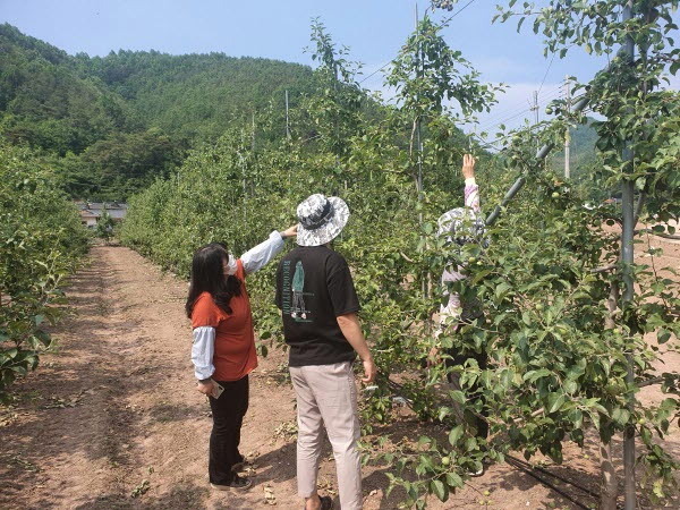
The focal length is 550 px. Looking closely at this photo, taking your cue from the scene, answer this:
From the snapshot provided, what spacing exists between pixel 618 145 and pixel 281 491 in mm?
2816

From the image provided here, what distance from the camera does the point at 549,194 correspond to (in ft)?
8.83

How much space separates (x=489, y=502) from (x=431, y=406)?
2.86 ft

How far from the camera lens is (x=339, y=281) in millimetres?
2777

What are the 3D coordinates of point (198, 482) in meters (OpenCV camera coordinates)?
(-0.96, 1.54, 3.75)

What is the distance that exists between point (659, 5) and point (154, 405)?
5028mm

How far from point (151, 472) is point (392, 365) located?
6.72ft

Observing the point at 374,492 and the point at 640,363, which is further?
the point at 374,492

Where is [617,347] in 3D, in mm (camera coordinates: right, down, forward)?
(1061, 354, 2115)

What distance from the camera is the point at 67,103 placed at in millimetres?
72938

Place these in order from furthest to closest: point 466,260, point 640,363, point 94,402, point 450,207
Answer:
point 94,402 → point 450,207 → point 466,260 → point 640,363

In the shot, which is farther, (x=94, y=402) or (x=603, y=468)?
(x=94, y=402)

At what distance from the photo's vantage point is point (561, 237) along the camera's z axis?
260 centimetres

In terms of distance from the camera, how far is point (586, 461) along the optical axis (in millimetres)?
3738

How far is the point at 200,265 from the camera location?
10.9 feet

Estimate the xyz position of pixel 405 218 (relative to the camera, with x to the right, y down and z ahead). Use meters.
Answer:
(0.47, -0.26, 3.97)

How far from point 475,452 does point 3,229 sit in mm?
4171

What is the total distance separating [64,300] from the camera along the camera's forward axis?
3123 millimetres

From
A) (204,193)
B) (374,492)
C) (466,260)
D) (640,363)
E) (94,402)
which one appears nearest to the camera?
(640,363)

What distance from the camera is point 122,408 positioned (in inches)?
209

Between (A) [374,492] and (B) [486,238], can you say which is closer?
(B) [486,238]

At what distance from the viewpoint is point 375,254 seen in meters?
3.63

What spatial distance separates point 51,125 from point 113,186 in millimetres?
10295
